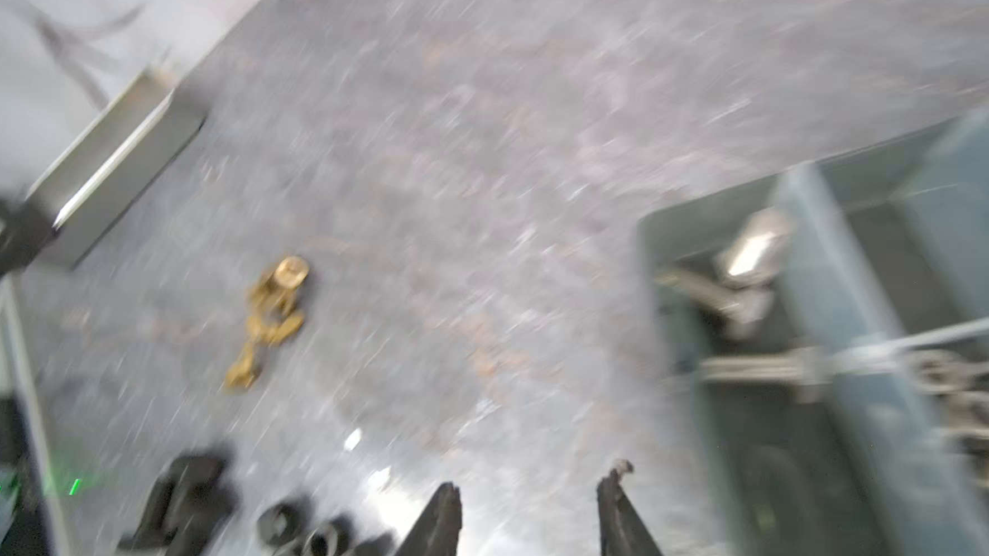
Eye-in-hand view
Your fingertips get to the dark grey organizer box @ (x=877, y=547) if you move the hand 0.15 m to the right, 0.07 m down and 0.03 m forward.
